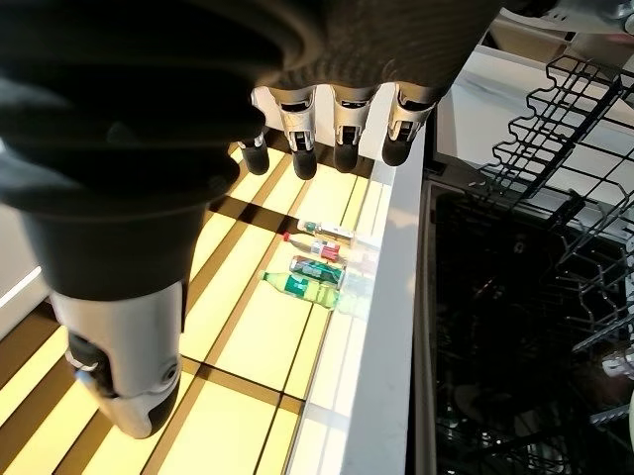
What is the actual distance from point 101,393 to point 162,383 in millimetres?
14

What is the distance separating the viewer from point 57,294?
0.066 m

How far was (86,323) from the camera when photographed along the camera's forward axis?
6.9cm

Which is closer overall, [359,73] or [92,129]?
[92,129]

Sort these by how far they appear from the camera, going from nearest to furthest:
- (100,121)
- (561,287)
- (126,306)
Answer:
1. (100,121)
2. (126,306)
3. (561,287)

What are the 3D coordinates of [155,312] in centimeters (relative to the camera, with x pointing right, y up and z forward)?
(-3.4, -1.4, 7.2)

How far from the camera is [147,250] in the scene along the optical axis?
0.063 meters

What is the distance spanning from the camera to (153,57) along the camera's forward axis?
47mm

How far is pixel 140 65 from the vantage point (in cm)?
4.7

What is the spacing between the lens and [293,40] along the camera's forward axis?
0.197 ft

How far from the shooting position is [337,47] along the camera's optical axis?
0.074 meters

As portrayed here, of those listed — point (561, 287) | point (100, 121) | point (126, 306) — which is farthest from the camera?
point (561, 287)

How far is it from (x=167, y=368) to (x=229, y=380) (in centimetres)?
85.8

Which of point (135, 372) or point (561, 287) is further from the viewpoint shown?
point (561, 287)

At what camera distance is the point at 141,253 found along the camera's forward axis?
0.063 metres

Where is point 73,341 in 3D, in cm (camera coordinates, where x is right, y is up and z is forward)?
(-5.3, -2.1, 7.2)

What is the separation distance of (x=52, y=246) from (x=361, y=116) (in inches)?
5.67

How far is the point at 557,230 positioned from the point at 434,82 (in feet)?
1.708

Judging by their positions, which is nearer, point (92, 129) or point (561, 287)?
point (92, 129)

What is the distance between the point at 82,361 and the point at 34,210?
0.133ft

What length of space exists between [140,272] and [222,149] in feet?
0.101

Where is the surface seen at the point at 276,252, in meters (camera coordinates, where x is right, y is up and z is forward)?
(-0.081, -0.001, 1.007)

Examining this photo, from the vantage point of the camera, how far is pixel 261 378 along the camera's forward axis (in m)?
0.840
